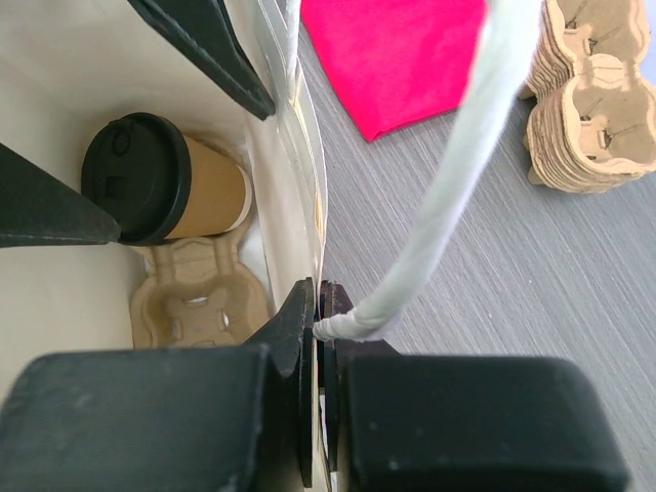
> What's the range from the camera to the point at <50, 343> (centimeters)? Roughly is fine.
23 cm
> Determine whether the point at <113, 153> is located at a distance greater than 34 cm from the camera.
No
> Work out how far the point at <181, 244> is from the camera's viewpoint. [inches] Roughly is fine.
13 in
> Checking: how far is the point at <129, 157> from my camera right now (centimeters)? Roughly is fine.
24 cm
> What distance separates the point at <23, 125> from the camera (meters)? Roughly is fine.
0.20 m
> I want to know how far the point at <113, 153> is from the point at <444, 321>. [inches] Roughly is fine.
13 in
